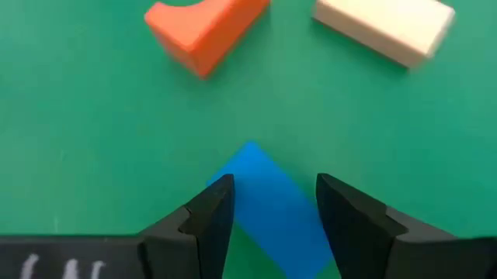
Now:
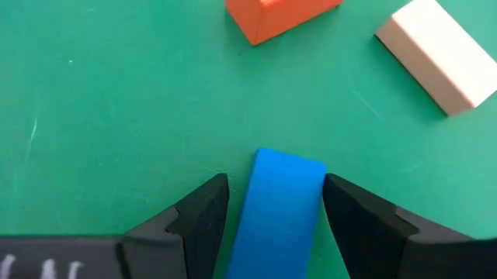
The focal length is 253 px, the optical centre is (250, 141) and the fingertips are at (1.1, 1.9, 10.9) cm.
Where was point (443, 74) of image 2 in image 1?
[379, 32]
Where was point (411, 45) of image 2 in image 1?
[342, 18]
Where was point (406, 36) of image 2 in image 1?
[335, 12]
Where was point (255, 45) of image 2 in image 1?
[205, 75]
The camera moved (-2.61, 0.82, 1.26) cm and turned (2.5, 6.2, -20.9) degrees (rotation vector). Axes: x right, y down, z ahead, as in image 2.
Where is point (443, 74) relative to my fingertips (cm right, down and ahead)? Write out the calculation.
In image 1: (379, 32)
Lens distortion: small
Corrected for the turn = (379, 32) rotated by (-2.5, -6.2, 20.9) degrees = (371, 95)
Disparity in x = 371 - 443 = -72 px
Pixels from centre = 371 - 250 = 121 px
Depth = (focal length * move right - pixels from centre * move ahead) / disparity = (253 * (-2.61) - 121 * 1.26) / (-72) = (-660.33 - 152.46) / (-72) = -812.79 / (-72) = 11.3 cm
Right of the camera = (x - centre x) * depth / focal length = (443 - 250) * 11.3 / 253 = 8.6 cm
Down from the camera = (y - centre y) * depth / focal length = (74 - 141) * 11.3 / 253 = -3.0 cm
From the fingertips = (right, down, depth) - fingertips = (8.6, -3.0, 11.3) - (1.1, 1.9, 10.9) = (7.5, -4.9, 0.4) cm
Between the fingers? no
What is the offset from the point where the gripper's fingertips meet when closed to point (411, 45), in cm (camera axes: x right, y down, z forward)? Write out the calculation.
In image 1: (342, 18)
Lens distortion: small
Corrected for the turn = (342, 18) rotated by (-2.5, -6.2, 20.9) degrees = (345, 69)
Disparity in x = 345 - 411 = -66 px
Pixels from centre = 345 - 250 = 95 px
Depth = (focal length * move right - pixels from centre * move ahead) / disparity = (253 * (-2.61) - 95 * 1.26) / (-66) = (-660.33 - 119.7) / (-66) = -780.03 / (-66) = 11.8 cm
Right of the camera = (x - centre x) * depth / focal length = (411 - 250) * 11.8 / 253 = 7.5 cm
Down from the camera = (y - centre y) * depth / focal length = (45 - 141) * 11.8 / 253 = -4.5 cm
From the fingertips = (right, down, depth) - fingertips = (7.5, -4.5, 11.8) - (1.1, 1.9, 10.9) = (6.4, -6.4, 0.9) cm
Between the fingers? no
